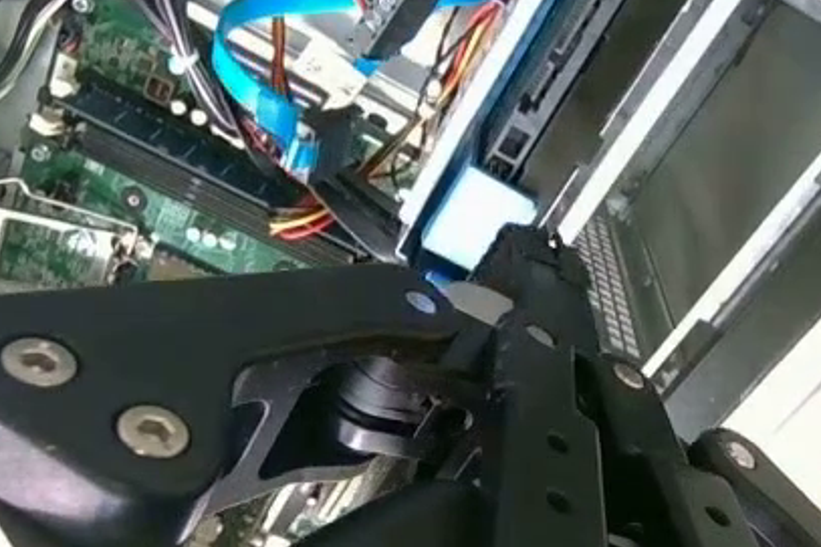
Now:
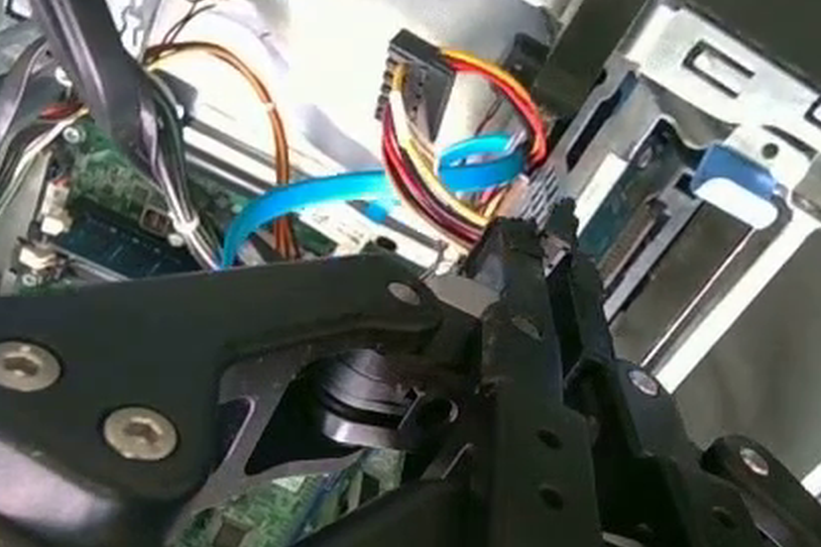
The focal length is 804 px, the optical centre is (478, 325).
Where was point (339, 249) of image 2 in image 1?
[331, 100]
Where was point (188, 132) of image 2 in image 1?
[192, 4]
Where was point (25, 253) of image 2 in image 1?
[35, 119]
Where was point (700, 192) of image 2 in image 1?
out of view
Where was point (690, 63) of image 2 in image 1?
out of view
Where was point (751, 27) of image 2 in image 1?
out of view
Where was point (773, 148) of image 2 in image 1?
out of view
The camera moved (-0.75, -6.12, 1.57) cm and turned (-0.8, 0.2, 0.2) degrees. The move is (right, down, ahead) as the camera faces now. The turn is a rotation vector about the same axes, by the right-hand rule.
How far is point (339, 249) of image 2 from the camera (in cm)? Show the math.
In image 1: (331, 100)
Lens distortion: small
Without the rotation = (331, 100) rotated by (0.8, -0.2, -0.2) degrees = (327, 88)
Parallax in y = 88 - 249 = -161 px
Pixels from centre = 88 - 325 = -237 px
Depth = (focal length * move down - pixels from centre * move ahead) / parallax = (804 * (-6.12) - (-237) * 1.57) / (-161) = (-4920.48 - (-372.09)) / (-161) = -4548.39 / (-161) = 28.3 cm
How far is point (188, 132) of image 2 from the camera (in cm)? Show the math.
In image 1: (192, 4)
Lens distortion: small
Without the rotation = (192, 4) rotated by (0.8, -0.2, -0.2) degrees = (186, -8)
Parallax in y = -8 - 132 = -140 px
Pixels from centre = -8 - 325 = -333 px
Depth = (focal length * move down - pixels from centre * move ahead) / parallax = (804 * (-6.12) - (-333) * 1.57) / (-140) = (-4920.48 - (-522.81)) / (-140) = -4397.67 / (-140) = 31.4 cm
